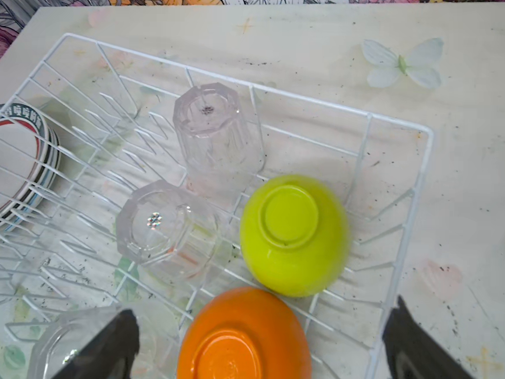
Without moving the dish rack located at (49,267), would the gripper need to be moved left to get in line with it? (Y/N)
Y.
Would the fingertips go beyond being level with the orange bowl located at (243,357) if the gripper moved 0.1 m the way it points? (Y/N)
Y.
If the robot picked up the dish rack located at (49,267) and carried it to the lime-green bowl located at (292,227), would that object end up farther from the camera or closer to it than where it started?
Closer.
For reaching the orange bowl located at (243,357), does the lime-green bowl located at (292,227) go up or down in the picture?
Down.
Is the lime-green bowl located at (292,227) currently to the right of your hand? (Y/N)
Y.
Taking the dish rack located at (49,267) as reference, does the orange bowl located at (243,357) lie to the right or left of it in the picture?
Right.
